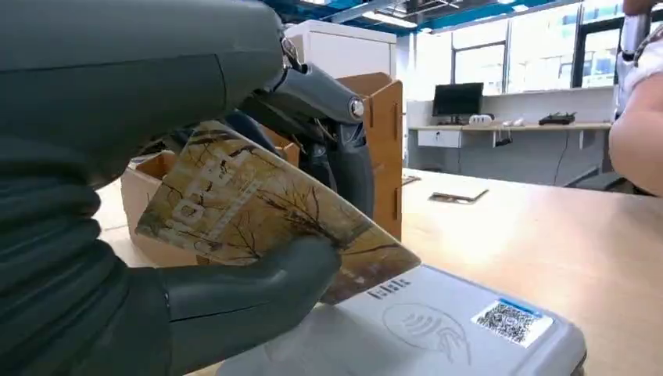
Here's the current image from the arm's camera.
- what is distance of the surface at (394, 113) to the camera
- 26.2 cm
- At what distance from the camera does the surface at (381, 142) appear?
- 25.6 cm
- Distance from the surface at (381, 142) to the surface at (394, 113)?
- 2.7 cm
